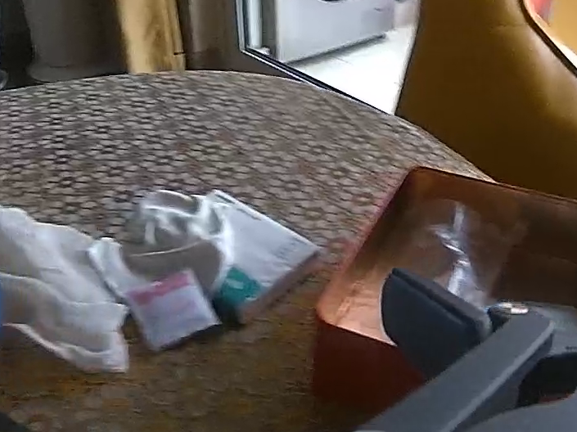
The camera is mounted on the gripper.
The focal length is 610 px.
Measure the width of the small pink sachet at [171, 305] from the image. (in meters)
~0.051 m

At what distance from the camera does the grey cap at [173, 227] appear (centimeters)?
~44.2 cm

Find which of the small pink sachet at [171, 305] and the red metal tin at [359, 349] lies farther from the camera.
The small pink sachet

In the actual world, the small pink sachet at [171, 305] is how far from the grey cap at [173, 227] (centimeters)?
~6.1 cm

